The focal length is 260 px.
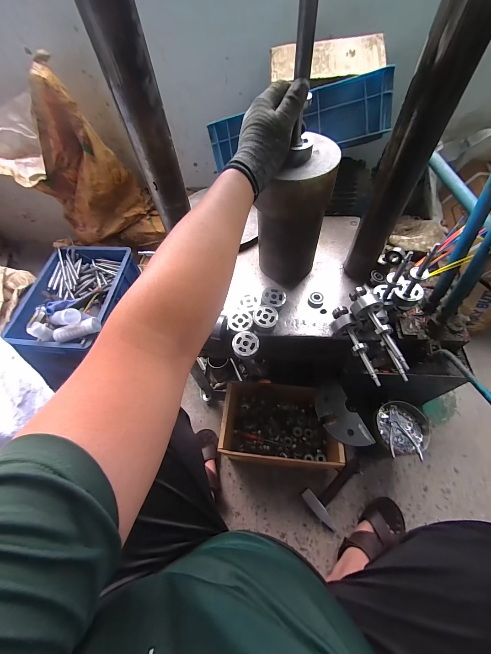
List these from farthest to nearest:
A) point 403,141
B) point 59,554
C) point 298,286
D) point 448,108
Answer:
1. point 298,286
2. point 403,141
3. point 448,108
4. point 59,554

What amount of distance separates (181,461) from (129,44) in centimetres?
58.4

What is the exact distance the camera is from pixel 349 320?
1.624 feet

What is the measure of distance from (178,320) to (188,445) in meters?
0.33

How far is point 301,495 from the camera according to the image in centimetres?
76.5

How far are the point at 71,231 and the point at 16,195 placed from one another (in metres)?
0.22

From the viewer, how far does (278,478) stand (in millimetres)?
795

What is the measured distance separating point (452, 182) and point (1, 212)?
1751mm

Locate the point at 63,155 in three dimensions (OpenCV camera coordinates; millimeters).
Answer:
(-585, -555, 846)

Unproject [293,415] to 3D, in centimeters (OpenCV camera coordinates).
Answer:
(15.1, 27.7, 82.2)

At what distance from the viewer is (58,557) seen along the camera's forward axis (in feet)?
0.46

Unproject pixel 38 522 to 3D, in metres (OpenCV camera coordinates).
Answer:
(-0.112, 0.105, 0.141)

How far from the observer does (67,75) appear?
823 millimetres

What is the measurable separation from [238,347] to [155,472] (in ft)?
1.03

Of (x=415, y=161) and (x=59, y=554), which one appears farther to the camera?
(x=415, y=161)

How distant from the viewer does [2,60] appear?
82.4 centimetres

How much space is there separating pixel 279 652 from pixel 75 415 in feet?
0.99

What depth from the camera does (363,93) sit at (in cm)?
57.6

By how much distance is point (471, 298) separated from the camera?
0.91m

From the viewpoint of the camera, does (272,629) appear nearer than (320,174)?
Yes

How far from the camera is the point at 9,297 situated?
83.4cm

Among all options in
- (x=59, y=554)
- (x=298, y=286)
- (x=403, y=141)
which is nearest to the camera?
(x=59, y=554)

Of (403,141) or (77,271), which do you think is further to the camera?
(77,271)
